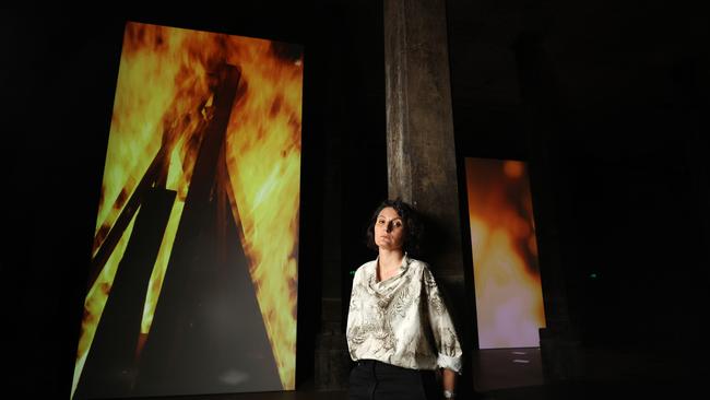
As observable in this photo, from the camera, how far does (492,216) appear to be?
1084cm

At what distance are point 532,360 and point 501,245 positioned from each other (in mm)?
3019

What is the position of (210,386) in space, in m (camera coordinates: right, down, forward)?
(-1.95, 2.51, 5.32)

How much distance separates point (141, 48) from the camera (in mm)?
6039

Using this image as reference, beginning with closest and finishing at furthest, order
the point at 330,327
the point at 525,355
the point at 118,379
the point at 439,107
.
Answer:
the point at 439,107 → the point at 118,379 → the point at 330,327 → the point at 525,355

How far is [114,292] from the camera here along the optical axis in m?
5.23

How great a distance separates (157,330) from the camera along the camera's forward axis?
5.29 metres

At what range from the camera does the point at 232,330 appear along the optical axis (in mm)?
5531

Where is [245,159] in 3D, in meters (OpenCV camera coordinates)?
(-1.71, -0.64, 6.15)

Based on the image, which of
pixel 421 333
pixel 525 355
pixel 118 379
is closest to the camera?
pixel 421 333

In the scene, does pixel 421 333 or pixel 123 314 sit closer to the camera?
pixel 421 333

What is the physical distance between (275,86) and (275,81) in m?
0.10

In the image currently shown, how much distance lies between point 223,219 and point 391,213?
420 centimetres

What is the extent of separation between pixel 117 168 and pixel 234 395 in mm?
3537

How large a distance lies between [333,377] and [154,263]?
10.4 ft

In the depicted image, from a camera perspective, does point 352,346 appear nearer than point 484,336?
Yes

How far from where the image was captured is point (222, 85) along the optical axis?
6340 mm

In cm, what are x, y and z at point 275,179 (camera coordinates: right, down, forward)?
(-124, -32, 616)

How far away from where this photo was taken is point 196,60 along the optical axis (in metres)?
6.29

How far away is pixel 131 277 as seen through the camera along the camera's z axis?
5.34 metres

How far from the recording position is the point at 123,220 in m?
5.45

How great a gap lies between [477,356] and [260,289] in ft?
20.4
